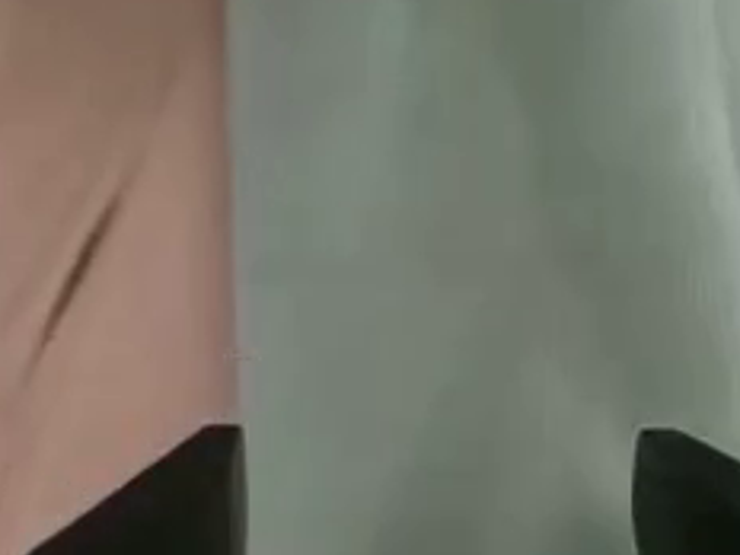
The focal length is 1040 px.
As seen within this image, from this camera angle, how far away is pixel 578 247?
0.604 ft

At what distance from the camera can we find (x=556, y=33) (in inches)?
7.53

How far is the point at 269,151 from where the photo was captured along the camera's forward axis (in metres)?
0.188

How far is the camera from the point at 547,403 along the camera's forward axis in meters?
0.178

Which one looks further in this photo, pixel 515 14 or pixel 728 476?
pixel 515 14

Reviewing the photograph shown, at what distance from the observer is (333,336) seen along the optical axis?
0.180 metres

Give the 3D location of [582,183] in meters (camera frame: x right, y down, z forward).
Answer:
(0.037, -0.017, 0.186)

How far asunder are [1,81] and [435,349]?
94 mm

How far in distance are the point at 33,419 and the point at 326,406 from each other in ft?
0.170

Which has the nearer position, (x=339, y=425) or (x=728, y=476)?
(x=728, y=476)

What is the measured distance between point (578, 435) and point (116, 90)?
4.12 inches

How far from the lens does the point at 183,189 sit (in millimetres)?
190

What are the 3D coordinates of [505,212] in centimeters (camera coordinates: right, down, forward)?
(2.4, -1.1, 18.6)

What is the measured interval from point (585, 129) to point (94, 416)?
0.332 feet

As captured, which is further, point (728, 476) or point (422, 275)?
point (422, 275)

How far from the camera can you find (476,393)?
0.587 ft

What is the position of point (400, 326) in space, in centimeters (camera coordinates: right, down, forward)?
(0.5, 0.9, 18.1)

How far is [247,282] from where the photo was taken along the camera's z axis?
0.595 feet

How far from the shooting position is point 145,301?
7.27 inches

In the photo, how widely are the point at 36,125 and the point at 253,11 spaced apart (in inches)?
1.79

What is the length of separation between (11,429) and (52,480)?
0.012m
